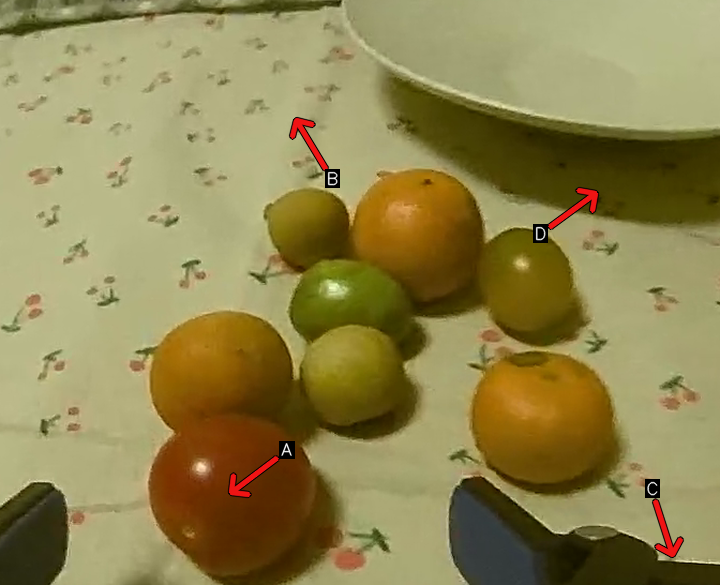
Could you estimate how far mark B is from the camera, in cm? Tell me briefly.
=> From the lens, mark B is about 34.1 cm away.
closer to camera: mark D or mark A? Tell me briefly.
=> Out of mark D and mark A, closest to the camera is mark A.
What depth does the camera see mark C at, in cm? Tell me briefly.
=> From the lens, mark C is about 17.7 cm away.
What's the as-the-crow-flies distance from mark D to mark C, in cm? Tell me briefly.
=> As the crow flies, mark D to mark C is 15.8 cm.
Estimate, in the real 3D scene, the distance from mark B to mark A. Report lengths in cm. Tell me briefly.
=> The real-world distance between mark B and mark A is approximately 20.8 cm.
